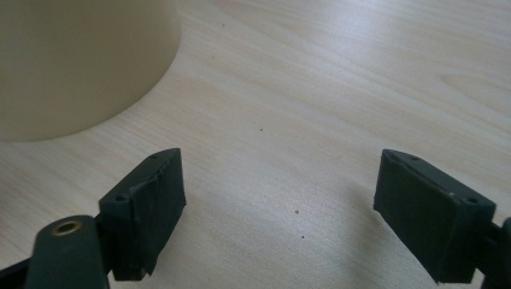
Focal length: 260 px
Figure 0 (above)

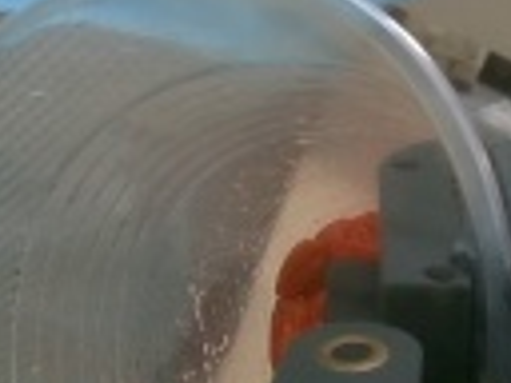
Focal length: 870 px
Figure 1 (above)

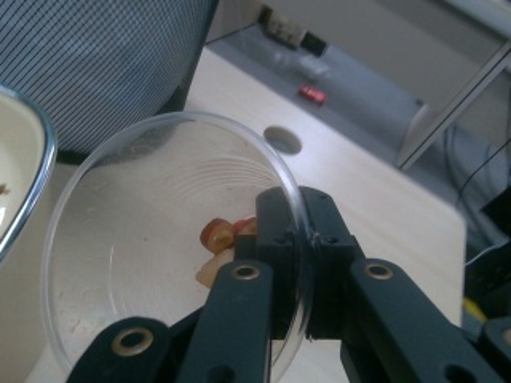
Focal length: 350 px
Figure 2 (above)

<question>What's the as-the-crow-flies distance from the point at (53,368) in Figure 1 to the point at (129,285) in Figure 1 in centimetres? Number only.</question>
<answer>2.0</answer>
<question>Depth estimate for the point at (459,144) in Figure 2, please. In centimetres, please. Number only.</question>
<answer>197.2</answer>
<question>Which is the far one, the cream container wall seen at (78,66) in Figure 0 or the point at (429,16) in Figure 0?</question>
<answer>point at (429,16) in Figure 0</answer>
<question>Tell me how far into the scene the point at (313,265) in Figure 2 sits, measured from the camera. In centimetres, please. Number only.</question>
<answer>7.9</answer>
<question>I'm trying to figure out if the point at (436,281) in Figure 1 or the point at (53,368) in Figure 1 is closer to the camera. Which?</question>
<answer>point at (436,281) in Figure 1</answer>
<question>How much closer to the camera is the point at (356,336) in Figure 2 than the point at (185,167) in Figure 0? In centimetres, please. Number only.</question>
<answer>5.6</answer>
